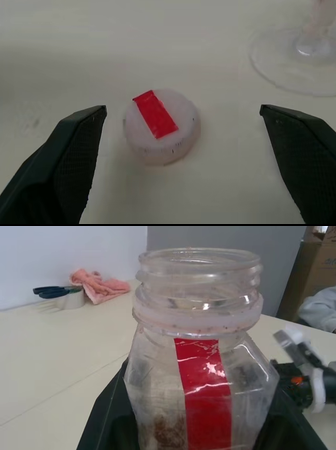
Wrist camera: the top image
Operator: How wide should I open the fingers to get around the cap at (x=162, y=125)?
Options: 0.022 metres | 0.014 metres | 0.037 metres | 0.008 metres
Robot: 0.037 metres
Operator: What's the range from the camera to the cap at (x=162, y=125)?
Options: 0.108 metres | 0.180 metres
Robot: 0.108 metres
